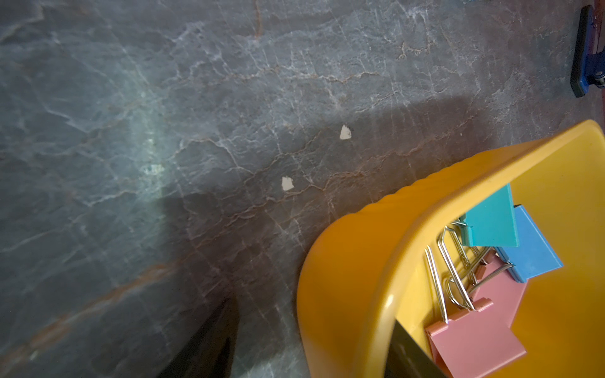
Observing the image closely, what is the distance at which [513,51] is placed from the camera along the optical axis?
0.231 m

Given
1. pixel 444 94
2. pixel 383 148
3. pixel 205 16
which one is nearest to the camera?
pixel 205 16

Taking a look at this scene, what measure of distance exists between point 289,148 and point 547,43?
15.48 inches

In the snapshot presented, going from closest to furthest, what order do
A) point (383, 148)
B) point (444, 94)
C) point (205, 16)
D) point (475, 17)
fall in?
point (205, 16) → point (383, 148) → point (444, 94) → point (475, 17)

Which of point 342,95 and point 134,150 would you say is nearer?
point 134,150

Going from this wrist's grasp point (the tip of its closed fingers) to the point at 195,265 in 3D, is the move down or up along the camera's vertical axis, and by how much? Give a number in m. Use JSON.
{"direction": "up", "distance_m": 0.019}

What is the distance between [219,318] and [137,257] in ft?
0.130

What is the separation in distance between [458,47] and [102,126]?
25.5cm

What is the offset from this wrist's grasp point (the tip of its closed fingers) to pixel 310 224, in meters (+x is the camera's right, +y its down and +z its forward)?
(0.006, -0.031, 0.022)

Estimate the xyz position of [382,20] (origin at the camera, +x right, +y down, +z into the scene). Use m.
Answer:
(0.055, -0.106, 0.143)

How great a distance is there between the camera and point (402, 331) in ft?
0.233

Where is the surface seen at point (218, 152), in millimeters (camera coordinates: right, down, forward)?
(-37, -15, 97)

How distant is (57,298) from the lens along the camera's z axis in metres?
0.073

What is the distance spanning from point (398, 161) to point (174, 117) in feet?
0.445

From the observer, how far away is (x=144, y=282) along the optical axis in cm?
8.4

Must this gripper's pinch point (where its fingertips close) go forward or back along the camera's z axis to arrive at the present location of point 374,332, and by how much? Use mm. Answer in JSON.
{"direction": "back", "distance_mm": 42}

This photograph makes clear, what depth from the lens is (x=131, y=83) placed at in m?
0.083

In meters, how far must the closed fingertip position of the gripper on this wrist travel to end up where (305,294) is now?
0.005

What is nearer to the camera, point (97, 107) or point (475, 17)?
point (97, 107)

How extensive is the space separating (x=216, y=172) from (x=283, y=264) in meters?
0.054

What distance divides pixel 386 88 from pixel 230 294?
0.150 metres

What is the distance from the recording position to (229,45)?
0.099 m

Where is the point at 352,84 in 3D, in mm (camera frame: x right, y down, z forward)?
(32, -59, 131)

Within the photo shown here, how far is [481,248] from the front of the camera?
0.181 m

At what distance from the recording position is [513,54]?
23.1 centimetres

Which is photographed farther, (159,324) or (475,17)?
(475,17)

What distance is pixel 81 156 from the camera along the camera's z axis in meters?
0.077
